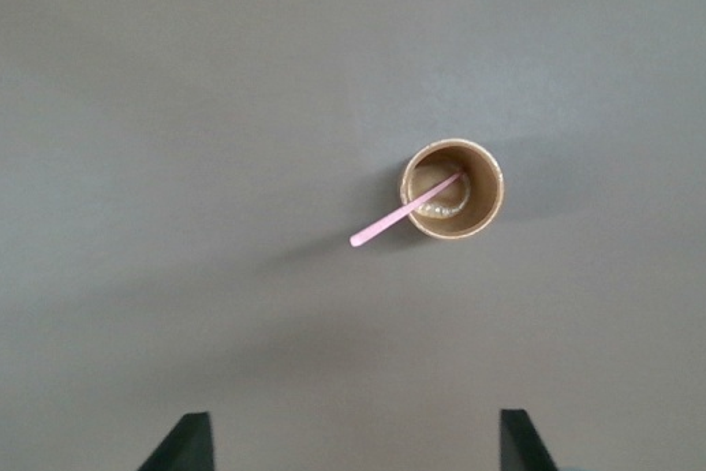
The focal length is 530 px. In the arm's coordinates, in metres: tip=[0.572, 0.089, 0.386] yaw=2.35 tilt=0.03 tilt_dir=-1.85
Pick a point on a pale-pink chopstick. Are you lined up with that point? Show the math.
Pale-pink chopstick: pixel (395, 216)
Going straight down, the gripper lands at: (383, 257)
Offset right in the picture ≈ 0.013 m
Offset up in the picture ≈ 0.050 m
Picture right, in the arm's axes = (cos(yaw), sin(yaw)) = (cos(2.35), sin(2.35)) = (-0.703, 0.711)
Picture up, in the arm's axes = (-sin(yaw), cos(yaw)) = (-0.711, -0.703)
Move = offset right × picture right + offset up × picture up = 0.013 × (-0.703, 0.711) + 0.050 × (-0.711, -0.703) = (-0.045, -0.026) m
Target = tip + move = (0.572, 0.089) + (-0.045, -0.026) = (0.527, 0.063) m
Distance to move = √((-0.045)² + (-0.026)²) = 0.052 m
Lined up (within 0.02 m)? 0.052 ≥ 0.02, so no
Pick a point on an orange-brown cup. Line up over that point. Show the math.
Orange-brown cup: pixel (449, 215)
Going straight down, the gripper lands at: (383, 257)
Offset right in the picture ≈ 0.067 m
Offset up in the picture ≈ 0.044 m
Picture right, in the arm's axes = (cos(yaw), sin(yaw)) = (cos(2.35), sin(2.35)) = (-0.703, 0.711)
Picture up, in the arm's axes = (-sin(yaw), cos(yaw)) = (-0.711, -0.703)
Move = offset right × picture right + offset up × picture up = 0.067 × (-0.703, 0.711) + 0.044 × (-0.711, -0.703) = (-0.078, 0.017) m
Target = tip + move = (0.572, 0.089) + (-0.078, 0.017) = (0.494, 0.106) m
Distance to move = √((-0.078)² + 0.017²) = 0.080 m
Lined up already (within 0.02 m)? 0.080 ≥ 0.02, so no
